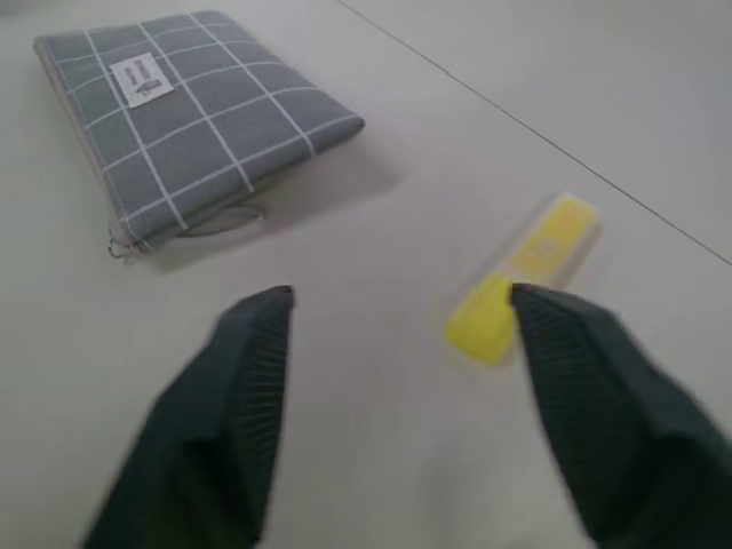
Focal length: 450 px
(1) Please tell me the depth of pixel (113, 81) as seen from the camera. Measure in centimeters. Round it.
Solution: Around 26 centimeters
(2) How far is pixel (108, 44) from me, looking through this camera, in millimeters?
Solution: Around 287 millimeters
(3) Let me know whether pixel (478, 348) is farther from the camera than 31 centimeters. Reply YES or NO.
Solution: NO
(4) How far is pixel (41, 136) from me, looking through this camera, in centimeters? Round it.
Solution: Around 26 centimeters
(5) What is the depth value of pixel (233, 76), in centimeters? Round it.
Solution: Around 26 centimeters
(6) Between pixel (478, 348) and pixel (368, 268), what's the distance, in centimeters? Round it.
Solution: Around 6 centimeters
